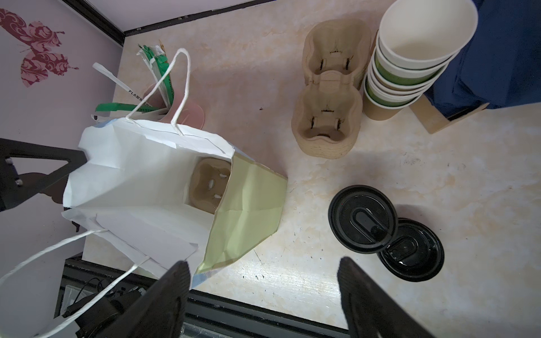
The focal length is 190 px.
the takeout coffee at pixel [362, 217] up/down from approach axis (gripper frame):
down 9.6 cm
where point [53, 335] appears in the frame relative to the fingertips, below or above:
below
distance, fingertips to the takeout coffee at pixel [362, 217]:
21.7 cm
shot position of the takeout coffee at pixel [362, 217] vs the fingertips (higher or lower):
higher
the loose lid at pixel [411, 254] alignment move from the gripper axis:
right 25.4 cm, down 18.9 cm
